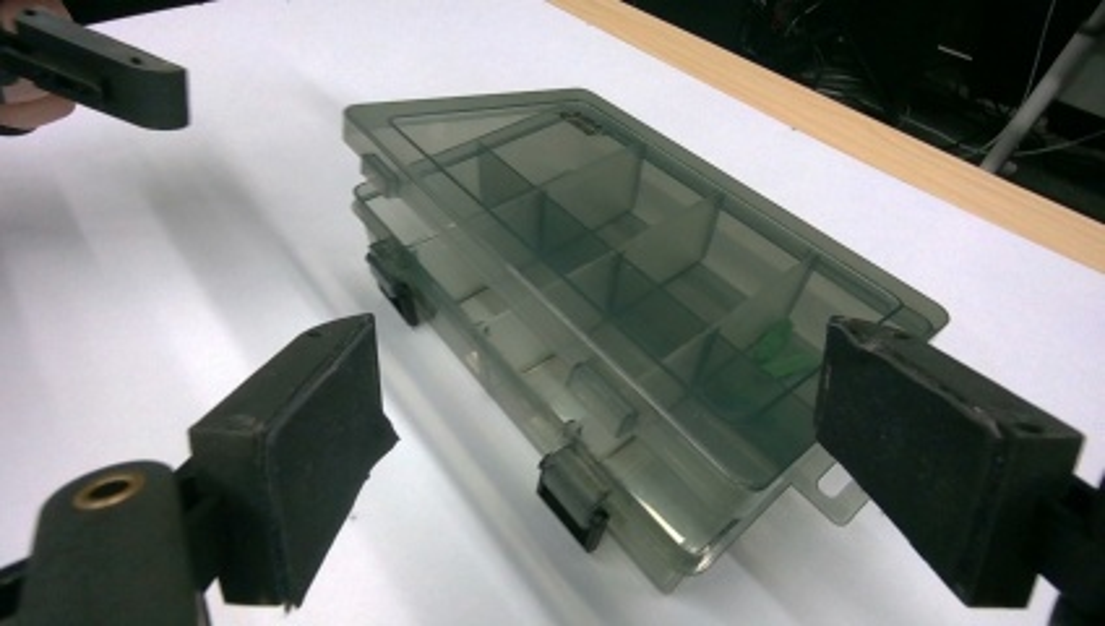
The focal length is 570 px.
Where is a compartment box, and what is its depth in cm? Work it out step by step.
Location: (631, 293)
Edge pixels: (367, 182), (830, 466)
Apparent span = sqrt((830 - 367)^2 + (466 - 182)^2) = 543 px
Actual span: about 19.6 cm
Depth = focal length * actual span / apparent span = 570 * 19.6 / 543 = 20.6 cm
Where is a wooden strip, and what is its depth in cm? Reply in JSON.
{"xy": [944, 176], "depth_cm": 37.8}
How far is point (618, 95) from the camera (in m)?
0.388
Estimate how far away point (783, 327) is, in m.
0.244
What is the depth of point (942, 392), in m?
0.073
